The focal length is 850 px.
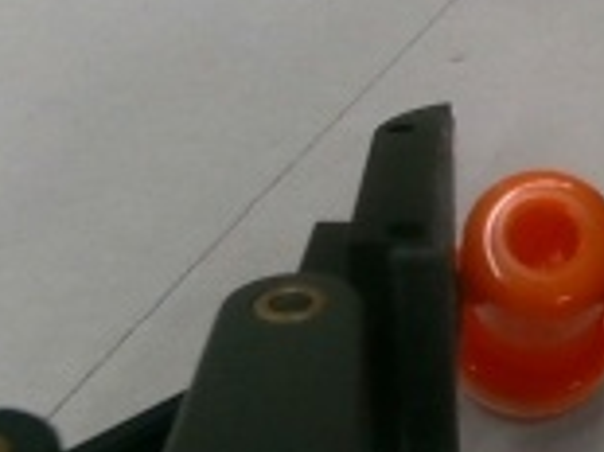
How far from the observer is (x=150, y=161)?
14.5 cm

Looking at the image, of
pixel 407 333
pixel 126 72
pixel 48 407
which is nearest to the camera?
pixel 407 333

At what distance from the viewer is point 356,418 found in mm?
61

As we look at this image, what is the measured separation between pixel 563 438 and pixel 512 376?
0.80 inches

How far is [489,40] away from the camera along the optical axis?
14.3 cm

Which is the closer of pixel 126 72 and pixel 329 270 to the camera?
pixel 329 270

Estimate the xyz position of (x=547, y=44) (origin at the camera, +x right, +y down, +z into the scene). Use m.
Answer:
(0.042, -0.031, 0.141)

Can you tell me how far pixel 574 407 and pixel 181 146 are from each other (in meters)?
0.07

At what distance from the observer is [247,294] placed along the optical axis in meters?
0.08

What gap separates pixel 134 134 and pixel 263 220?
0.090 feet

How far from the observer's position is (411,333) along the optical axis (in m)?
0.08

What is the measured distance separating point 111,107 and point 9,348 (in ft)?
0.14

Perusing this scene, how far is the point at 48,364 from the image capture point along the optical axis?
133 millimetres

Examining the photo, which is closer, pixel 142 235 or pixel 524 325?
pixel 524 325

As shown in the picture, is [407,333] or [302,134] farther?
[302,134]

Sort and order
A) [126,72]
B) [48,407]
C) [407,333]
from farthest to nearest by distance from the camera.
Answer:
[126,72] → [48,407] → [407,333]

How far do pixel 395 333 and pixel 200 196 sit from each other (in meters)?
0.07

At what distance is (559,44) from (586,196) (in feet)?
0.17

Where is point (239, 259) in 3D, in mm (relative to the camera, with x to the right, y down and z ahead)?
(-9, 5, 134)

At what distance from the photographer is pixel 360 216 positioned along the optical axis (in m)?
0.09

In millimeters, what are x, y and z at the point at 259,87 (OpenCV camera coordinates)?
(-6, -23, 147)

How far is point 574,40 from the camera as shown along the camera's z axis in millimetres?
140

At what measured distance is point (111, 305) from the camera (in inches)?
5.32
